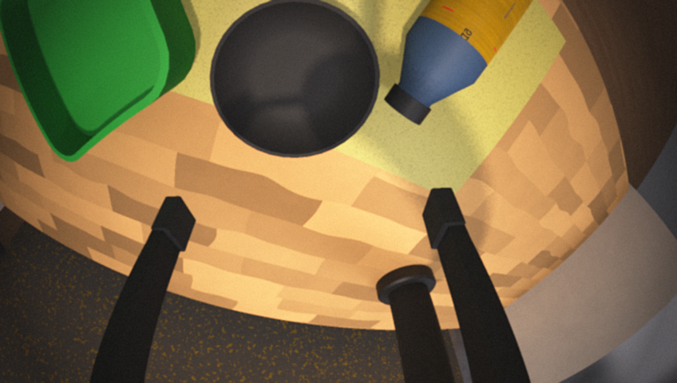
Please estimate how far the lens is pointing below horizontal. 50 degrees
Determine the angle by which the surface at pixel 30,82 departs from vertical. 0 degrees
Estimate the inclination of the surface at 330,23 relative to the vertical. 44 degrees
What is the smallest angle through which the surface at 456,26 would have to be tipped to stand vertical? 56 degrees
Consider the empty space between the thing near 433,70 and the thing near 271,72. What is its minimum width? 0.5 centimetres
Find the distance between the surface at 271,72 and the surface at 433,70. 10.5 centimetres
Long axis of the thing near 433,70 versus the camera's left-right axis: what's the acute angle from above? 60 degrees
